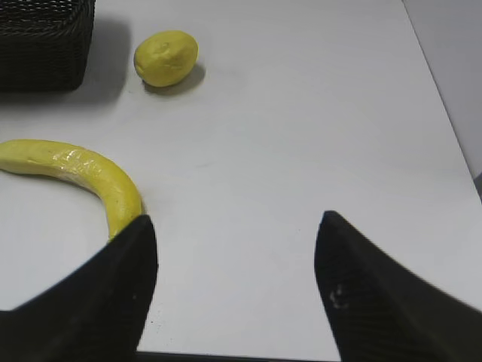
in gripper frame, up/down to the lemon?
For the arm to point straight at the lemon, its up/down shift in the gripper's own frame is 0.5 cm up.

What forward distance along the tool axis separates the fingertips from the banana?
Only counting the approach direction, the banana is forward of the fingertip plane by 24.2 cm.

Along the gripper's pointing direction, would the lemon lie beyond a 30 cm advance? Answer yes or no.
yes

